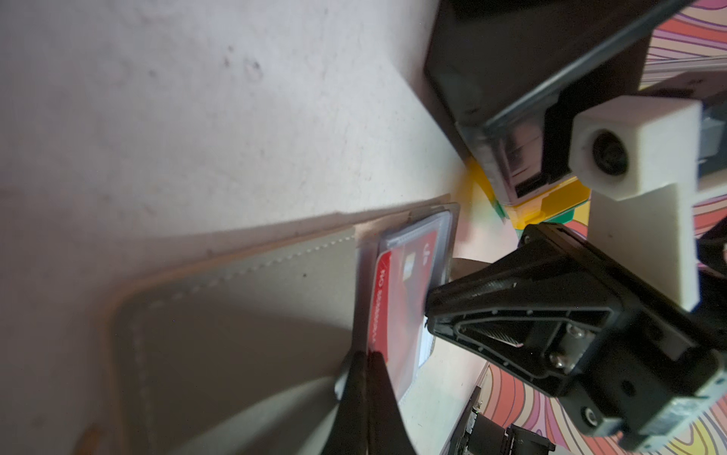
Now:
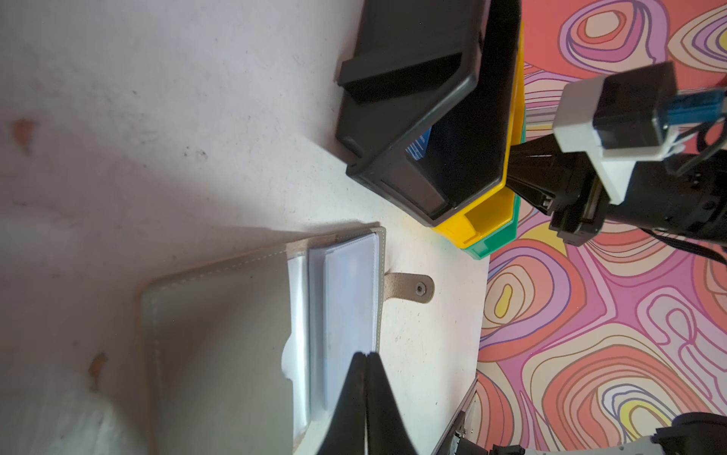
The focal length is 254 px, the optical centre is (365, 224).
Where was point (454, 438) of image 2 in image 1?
[472, 414]
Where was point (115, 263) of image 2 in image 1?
[106, 267]
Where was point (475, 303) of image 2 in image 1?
hidden
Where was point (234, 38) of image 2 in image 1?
out of view
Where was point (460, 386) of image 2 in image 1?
[481, 365]
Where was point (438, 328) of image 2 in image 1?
hidden
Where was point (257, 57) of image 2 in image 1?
out of view
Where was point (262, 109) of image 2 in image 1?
out of view
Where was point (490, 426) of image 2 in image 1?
[502, 401]
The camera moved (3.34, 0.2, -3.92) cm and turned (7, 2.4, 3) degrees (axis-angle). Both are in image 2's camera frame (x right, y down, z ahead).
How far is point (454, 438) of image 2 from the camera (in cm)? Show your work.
In image 1: (472, 414)
Lens distortion: small, but non-square pixels can throw off triangulation
Depth ~ 48.3 cm
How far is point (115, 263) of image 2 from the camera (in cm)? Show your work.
In image 1: (106, 267)
Lens distortion: small
With the camera's turn undone = (106, 267) rotated by (-7, -2.4, -3) degrees = (78, 318)
Shift in y = 318 - 263 = 55 px
Pixels from centre = 318 - 224 = 94 px
Depth = (focal length * move down - pixels from centre * move ahead) / shift = (254 * 0.2 - 94 * (-3.92)) / 55 = (50.8 - (-368.48)) / 55 = 419.28 / 55 = 7.6 cm
